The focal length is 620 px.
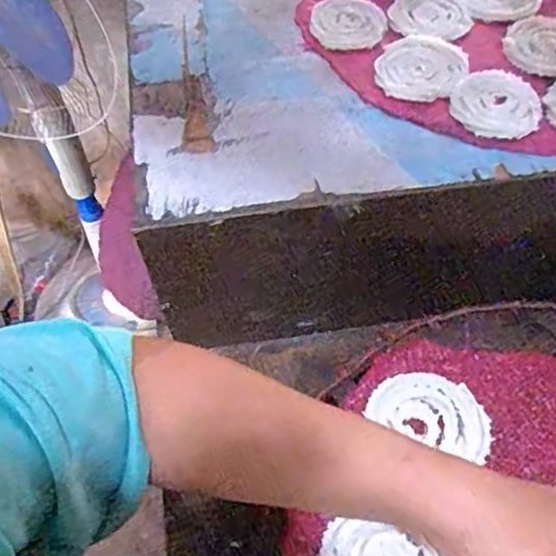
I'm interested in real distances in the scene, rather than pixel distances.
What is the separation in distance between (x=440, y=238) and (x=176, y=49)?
291mm

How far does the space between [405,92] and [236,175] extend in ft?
0.55

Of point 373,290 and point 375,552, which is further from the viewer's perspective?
point 373,290

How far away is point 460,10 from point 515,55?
7.2 centimetres

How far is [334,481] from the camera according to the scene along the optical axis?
30.6 centimetres

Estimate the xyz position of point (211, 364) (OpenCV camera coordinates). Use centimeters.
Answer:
(-3.6, 4.7, 34.2)

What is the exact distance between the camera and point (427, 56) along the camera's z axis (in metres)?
0.54

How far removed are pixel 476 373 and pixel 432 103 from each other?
0.23m

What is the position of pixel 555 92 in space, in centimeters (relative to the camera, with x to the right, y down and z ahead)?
(24.1, -16.1, 52.2)

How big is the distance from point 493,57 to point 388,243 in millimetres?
206

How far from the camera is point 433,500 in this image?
0.29m

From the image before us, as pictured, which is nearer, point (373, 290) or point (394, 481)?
point (394, 481)

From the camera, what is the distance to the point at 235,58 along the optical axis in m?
0.57

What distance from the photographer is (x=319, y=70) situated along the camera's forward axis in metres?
0.55

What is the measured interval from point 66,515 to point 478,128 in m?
0.41

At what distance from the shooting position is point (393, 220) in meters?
0.49

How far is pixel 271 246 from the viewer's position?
0.49 meters

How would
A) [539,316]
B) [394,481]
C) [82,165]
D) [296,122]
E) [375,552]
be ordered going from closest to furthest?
[394,481] < [375,552] < [539,316] < [296,122] < [82,165]

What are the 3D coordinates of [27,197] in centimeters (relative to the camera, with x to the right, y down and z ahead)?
(-61.4, -20.0, 152.2)

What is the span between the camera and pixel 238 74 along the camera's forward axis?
0.55m

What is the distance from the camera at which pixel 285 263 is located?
504 mm

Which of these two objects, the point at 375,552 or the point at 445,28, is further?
the point at 445,28

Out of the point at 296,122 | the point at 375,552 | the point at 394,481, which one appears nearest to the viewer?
the point at 394,481
